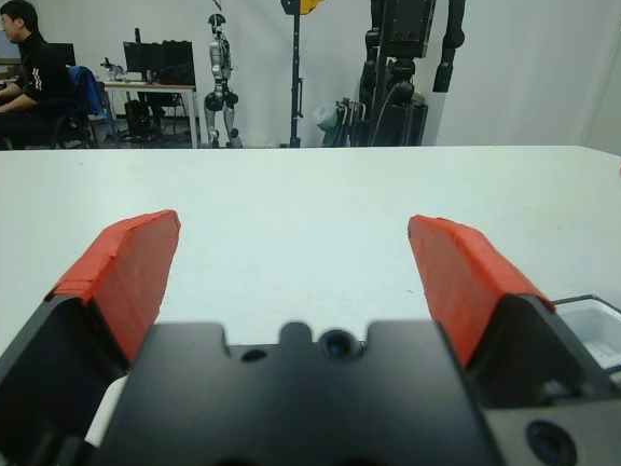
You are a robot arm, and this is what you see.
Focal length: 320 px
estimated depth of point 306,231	0.31 meters.
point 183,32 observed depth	3.76 meters.
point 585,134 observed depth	3.23 meters.
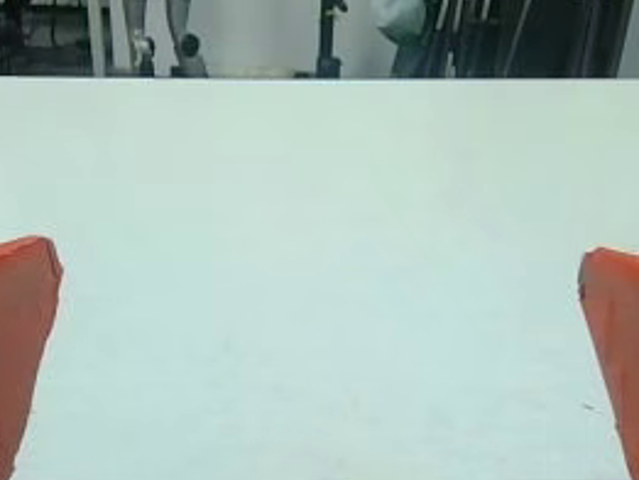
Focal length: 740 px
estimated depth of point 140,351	0.24 meters.
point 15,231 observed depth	0.34 meters.
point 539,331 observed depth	0.26 meters.
